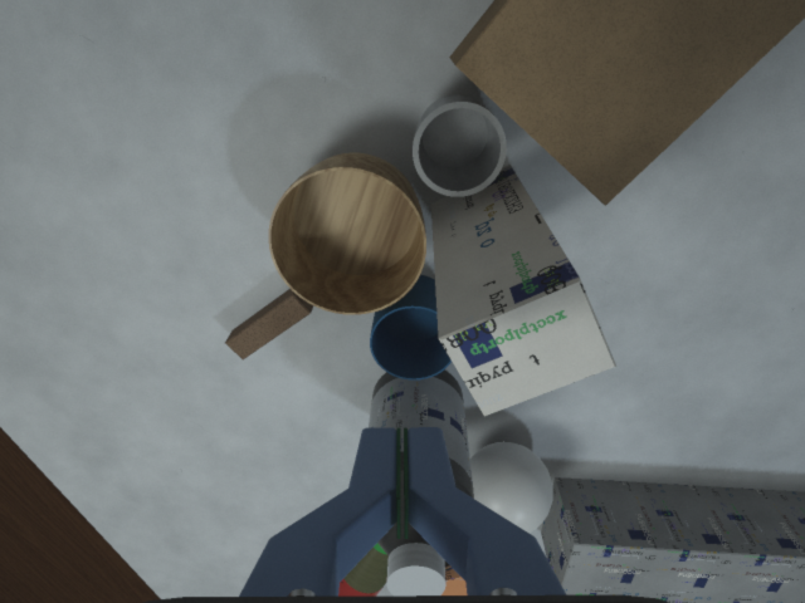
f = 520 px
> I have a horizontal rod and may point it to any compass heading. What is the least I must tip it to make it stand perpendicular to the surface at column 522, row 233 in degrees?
0 deg
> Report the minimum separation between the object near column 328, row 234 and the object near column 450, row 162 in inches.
0.4 inches
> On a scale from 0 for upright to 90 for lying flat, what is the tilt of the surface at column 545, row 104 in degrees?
90 deg
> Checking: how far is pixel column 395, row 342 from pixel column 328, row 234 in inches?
3.4 inches
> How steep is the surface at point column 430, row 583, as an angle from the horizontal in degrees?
0 deg
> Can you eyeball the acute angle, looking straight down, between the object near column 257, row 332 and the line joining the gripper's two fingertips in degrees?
37 deg
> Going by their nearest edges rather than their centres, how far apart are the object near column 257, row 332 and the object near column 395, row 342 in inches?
1.6 inches
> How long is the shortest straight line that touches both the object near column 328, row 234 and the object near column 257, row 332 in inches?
0.8 inches
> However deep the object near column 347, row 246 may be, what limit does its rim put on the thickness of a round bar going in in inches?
3.3 inches
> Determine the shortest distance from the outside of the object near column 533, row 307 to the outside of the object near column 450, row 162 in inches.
0.3 inches
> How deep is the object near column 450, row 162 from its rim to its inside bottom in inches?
1.6 inches
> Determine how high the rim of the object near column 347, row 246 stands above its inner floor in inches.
1.8 inches
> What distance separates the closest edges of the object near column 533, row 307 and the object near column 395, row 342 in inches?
0.8 inches
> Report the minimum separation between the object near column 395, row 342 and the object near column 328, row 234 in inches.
0.2 inches
